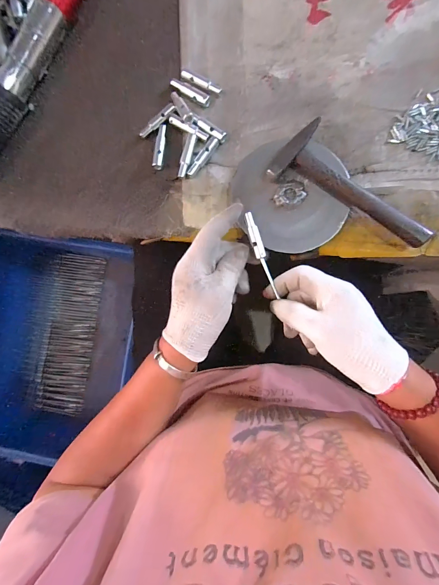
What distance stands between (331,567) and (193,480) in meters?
0.106

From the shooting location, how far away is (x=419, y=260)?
1.769 feet

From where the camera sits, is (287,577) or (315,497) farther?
(315,497)

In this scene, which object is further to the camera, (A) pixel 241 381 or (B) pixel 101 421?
(A) pixel 241 381

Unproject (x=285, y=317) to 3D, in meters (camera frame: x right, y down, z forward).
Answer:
(0.064, 0.024, 0.278)

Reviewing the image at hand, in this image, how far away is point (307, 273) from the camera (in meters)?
0.277

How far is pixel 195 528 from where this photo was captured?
192 mm

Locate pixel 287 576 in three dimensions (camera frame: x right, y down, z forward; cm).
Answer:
(3.9, 16.4, 16.4)

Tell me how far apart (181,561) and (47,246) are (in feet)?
1.846

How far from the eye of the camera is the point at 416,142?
0.993 ft

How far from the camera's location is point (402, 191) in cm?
30.3

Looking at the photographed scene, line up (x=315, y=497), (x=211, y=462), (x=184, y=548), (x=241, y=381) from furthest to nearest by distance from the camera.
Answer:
(x=241, y=381) → (x=211, y=462) → (x=315, y=497) → (x=184, y=548)

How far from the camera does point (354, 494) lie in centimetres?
20.5

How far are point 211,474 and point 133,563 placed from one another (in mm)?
73

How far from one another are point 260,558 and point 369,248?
0.938 ft

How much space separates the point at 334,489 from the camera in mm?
208

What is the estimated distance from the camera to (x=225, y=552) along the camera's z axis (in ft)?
0.573

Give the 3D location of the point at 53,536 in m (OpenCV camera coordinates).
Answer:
(-0.119, 0.175, 0.203)

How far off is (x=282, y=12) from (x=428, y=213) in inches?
11.29

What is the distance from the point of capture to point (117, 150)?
1.554 ft

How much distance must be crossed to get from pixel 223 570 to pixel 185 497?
55 millimetres

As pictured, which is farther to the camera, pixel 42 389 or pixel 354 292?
pixel 42 389

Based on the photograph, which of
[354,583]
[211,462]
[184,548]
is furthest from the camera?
[211,462]
